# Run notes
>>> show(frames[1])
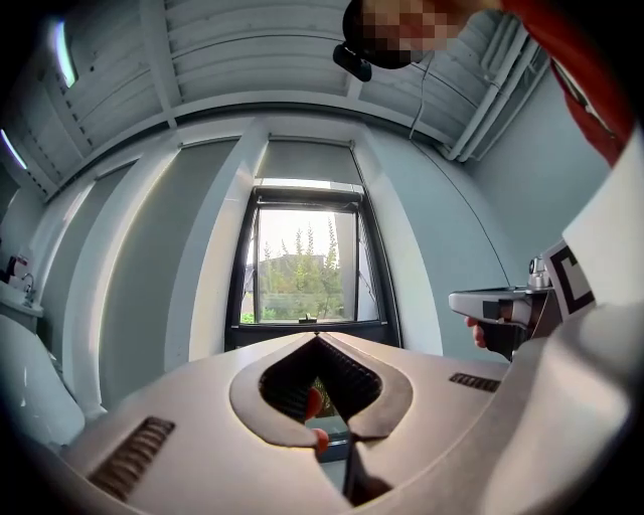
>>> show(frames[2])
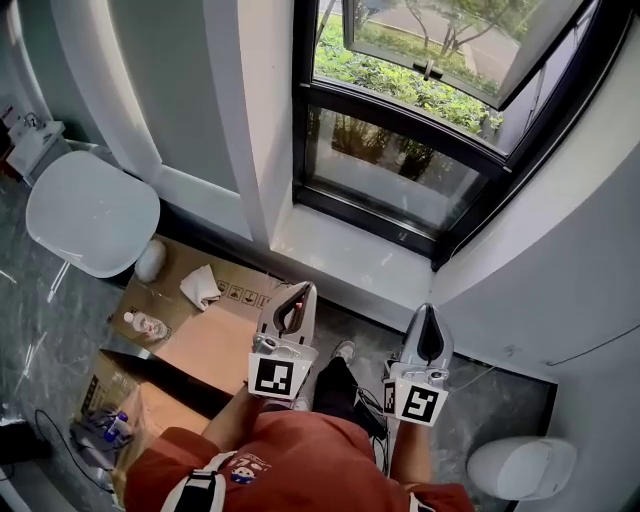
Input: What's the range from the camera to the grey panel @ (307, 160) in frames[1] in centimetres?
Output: 102.1
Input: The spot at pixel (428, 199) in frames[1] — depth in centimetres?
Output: 69.9
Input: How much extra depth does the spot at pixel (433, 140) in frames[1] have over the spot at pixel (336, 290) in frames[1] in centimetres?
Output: 25.8
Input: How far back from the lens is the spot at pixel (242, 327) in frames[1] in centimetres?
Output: 56.1
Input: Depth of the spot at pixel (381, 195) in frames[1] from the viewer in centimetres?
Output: 80.1
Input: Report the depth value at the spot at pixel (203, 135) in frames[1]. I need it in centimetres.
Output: 94.8
